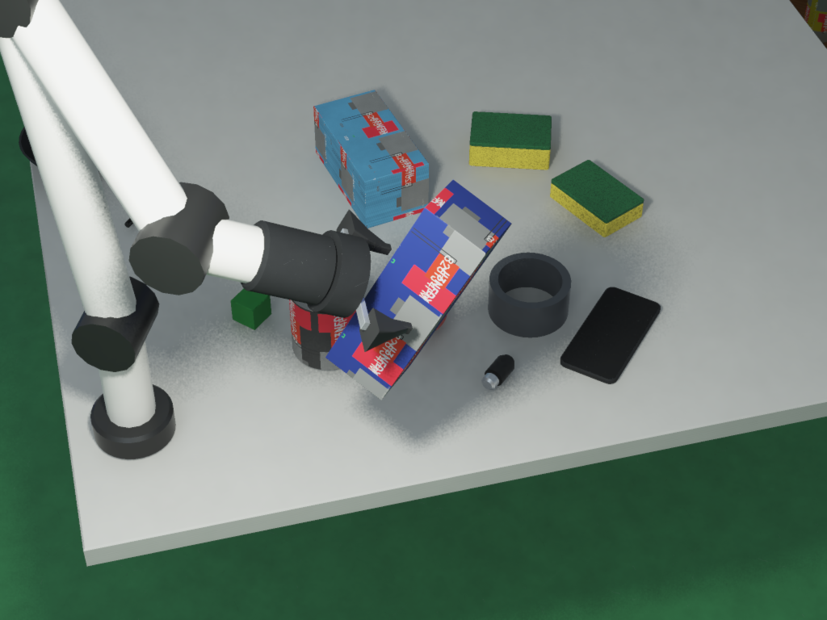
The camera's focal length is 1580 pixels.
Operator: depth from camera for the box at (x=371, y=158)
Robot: approx. 197 centimetres
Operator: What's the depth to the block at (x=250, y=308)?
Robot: approx. 184 centimetres
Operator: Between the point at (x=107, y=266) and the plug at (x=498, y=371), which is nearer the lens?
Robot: the point at (x=107, y=266)
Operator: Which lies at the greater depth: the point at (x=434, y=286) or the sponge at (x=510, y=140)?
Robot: the sponge at (x=510, y=140)
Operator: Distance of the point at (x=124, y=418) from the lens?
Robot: approx. 170 centimetres
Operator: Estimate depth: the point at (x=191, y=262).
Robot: approx. 137 centimetres
